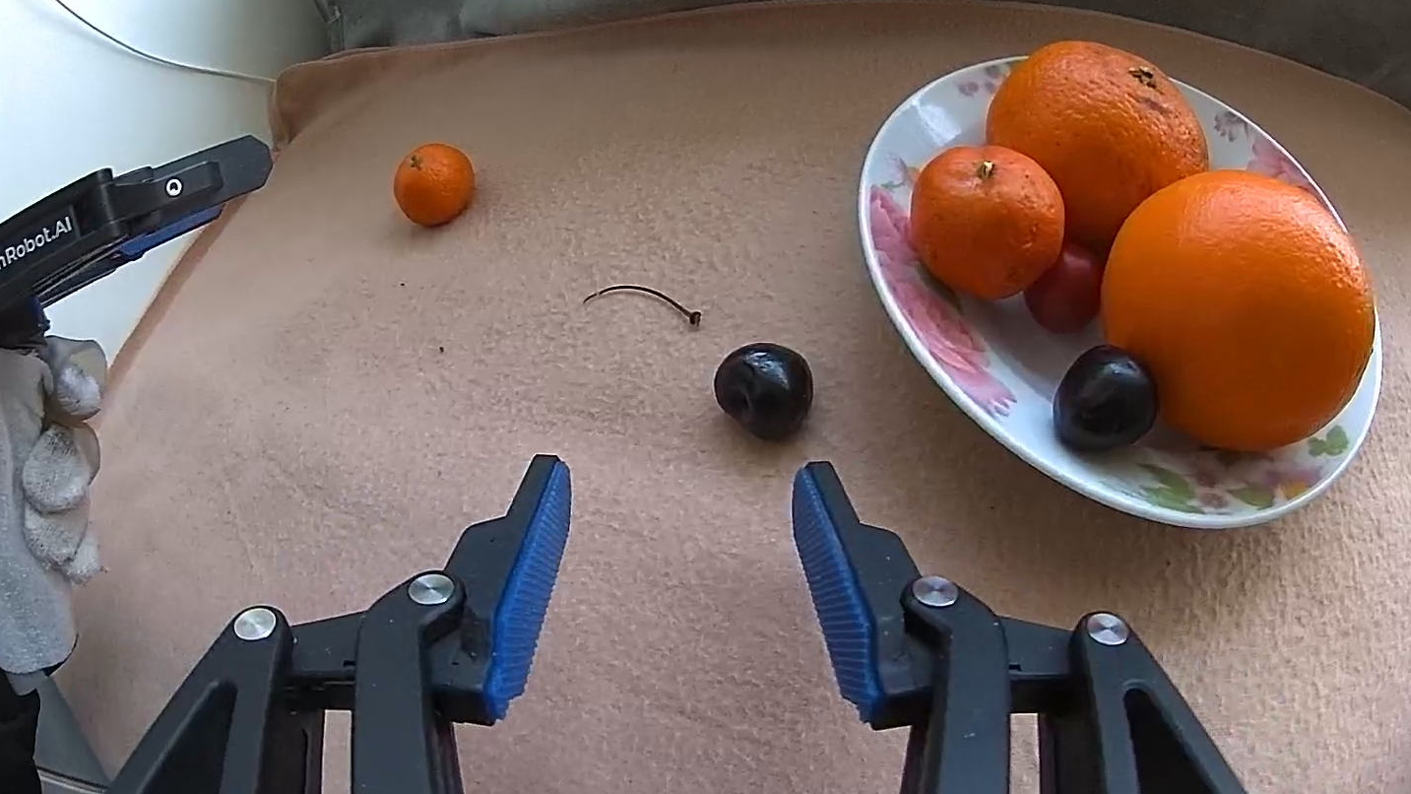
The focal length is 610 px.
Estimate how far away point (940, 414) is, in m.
0.147
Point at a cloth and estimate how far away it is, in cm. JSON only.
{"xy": [345, 385], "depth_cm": 20.9}
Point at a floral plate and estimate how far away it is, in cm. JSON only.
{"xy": [995, 363], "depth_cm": 13.3}
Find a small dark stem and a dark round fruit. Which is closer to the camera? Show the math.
Small dark stem: at (662, 297), depth ~ 19.6 cm
Dark round fruit: at (766, 380), depth ~ 14.8 cm
Comparison: 14.8 < 19.6
Closer: dark round fruit
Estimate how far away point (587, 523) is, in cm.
15.2
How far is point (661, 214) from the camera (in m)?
0.220
